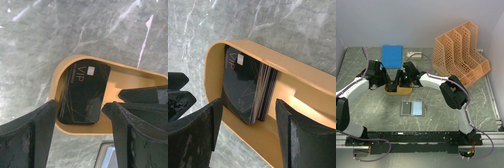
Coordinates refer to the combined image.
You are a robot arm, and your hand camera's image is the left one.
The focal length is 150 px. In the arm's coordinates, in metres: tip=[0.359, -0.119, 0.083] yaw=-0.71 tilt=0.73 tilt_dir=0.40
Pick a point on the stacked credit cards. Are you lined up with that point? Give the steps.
Stacked credit cards: at (83, 91)
Going straight down, the gripper lands at: (70, 89)
Gap right in the image ≈ 0.017 m
Gap up in the image ≈ -0.003 m
Image right, in the arm's axes = (cos(yaw), sin(yaw)) = (cos(-0.71), sin(-0.71)) = (0.758, -0.652)
Image up, in the arm's axes = (-sin(yaw), cos(yaw)) = (0.652, 0.758)
Move = gap right × image right + gap up × image up = 0.017 × (0.758, -0.652) + (-0.003) × (0.652, 0.758) = (0.011, -0.013) m
Goal = tip + move = (0.359, -0.119) + (0.011, -0.013) = (0.370, -0.132) m
Length of the move = √(0.011² + (-0.013)²) = 0.017 m
Lined up (within 0.02 m)? 0.017 < 0.02, so yes
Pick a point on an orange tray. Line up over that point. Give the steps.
Orange tray: at (132, 78)
Going straight down, the gripper lands at: (70, 89)
Gap right in the image ≈ 0.114 m
Gap up in the image ≈ 0.001 m
Image right, in the arm's axes = (cos(yaw), sin(yaw)) = (cos(-0.71), sin(-0.71)) = (0.758, -0.652)
Image up, in the arm's axes = (-sin(yaw), cos(yaw)) = (0.652, 0.758)
Move = gap right × image right + gap up × image up = 0.114 × (0.758, -0.652) + 0.001 × (0.652, 0.758) = (0.087, -0.074) m
Goal = tip + move = (0.359, -0.119) + (0.087, -0.074) = (0.446, -0.193) m
Length of the move = √(0.087² + (-0.074)²) = 0.114 m
Lined up before moving (within 0.02 m)? 0.114 ≥ 0.02, so no
